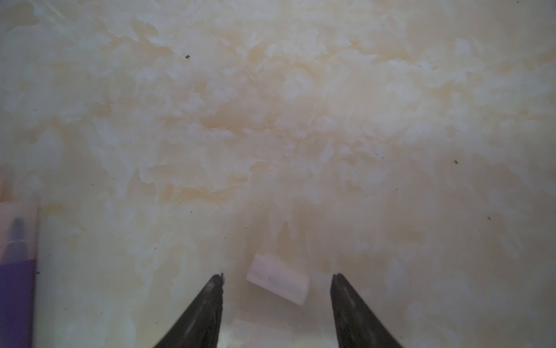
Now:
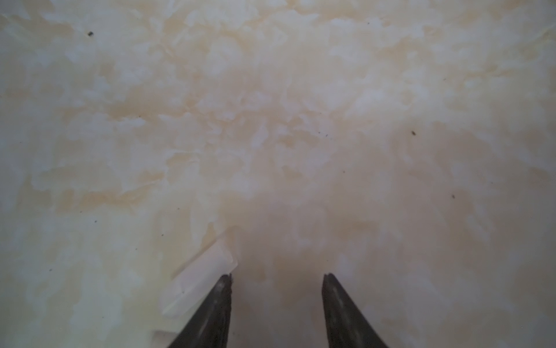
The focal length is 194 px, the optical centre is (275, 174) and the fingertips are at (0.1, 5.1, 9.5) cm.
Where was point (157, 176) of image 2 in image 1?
[241, 179]
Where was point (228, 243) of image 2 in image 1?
[300, 240]
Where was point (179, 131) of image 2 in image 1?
[260, 144]
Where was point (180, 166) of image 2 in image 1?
[261, 172]
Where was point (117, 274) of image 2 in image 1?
[209, 256]
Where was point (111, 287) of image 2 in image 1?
[204, 266]
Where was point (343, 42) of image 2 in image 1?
[398, 80]
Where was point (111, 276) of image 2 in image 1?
[204, 257]
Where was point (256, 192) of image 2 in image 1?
[323, 200]
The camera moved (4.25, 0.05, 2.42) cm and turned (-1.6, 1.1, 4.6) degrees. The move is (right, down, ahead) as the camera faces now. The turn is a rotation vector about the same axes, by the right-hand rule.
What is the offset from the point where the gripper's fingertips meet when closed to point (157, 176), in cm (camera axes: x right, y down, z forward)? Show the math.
Match in image 1: (241, 179)
Lens distortion: small
Corrected for the turn = (241, 179) rotated by (1.6, -1.1, -4.6) degrees = (237, 176)
Parallax in x = 237 - 157 = 80 px
Pixels from centre = 237 - 275 = -38 px
Depth = (focal length * move right - pixels from centre * move ahead) / parallax = (194 * 4.25 - (-38) * 2.42) / 80 = (824.5 - (-91.96)) / 80 = 916.46 / 80 = 11.5 cm
Right of the camera = (x - centre x) * depth / focal length = (157 - 275) * 11.5 / 194 = -7.0 cm
Down from the camera = (y - centre y) * depth / focal length = (176 - 174) * 11.5 / 194 = 0.1 cm
From the fingertips = (right, down, depth) - fingertips = (-7.0, 0.1, 11.5) - (0.1, 5.1, 9.5) = (-7.1, -5.0, 2.0) cm
Between the fingers? no
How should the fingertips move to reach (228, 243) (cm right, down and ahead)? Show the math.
Match in image 1: (300, 240)
Lens distortion: small
Corrected for the turn = (300, 240) rotated by (1.6, -1.1, -4.6) degrees = (301, 232)
Parallax in x = 301 - 228 = 73 px
Pixels from centre = 301 - 275 = 26 px
Depth = (focal length * move right - pixels from centre * move ahead) / parallax = (194 * 4.25 - 26 * 2.42) / 73 = (824.5 - 62.92) / 73 = 761.58 / 73 = 10.4 cm
Right of the camera ~ -2.5 cm
Down from the camera ~ 3.4 cm
From the fingertips = (right, down, depth) - fingertips = (-2.5, 3.4, 10.4) - (0.1, 5.1, 9.5) = (-2.6, -1.7, 0.9) cm
Between the fingers? maybe
